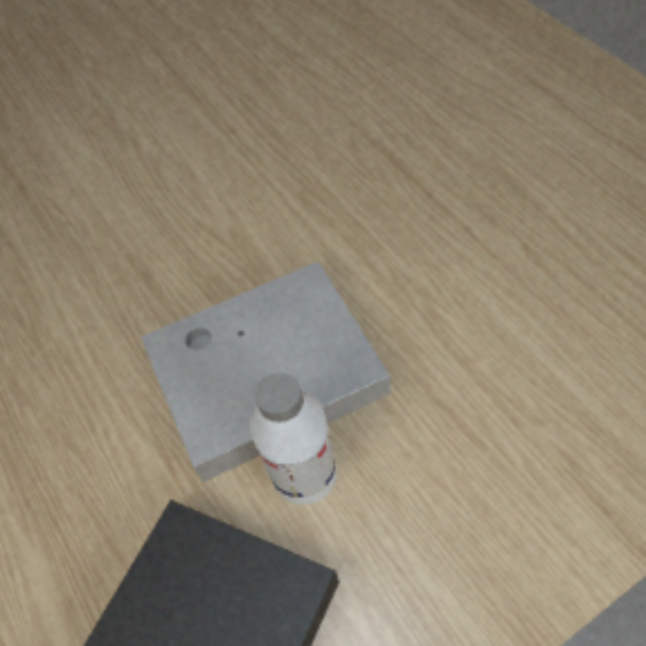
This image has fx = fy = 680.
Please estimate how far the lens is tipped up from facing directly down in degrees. 36
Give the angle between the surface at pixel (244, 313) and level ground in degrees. 0
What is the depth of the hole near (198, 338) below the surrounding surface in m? 0.012
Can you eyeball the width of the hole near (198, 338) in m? 0.023
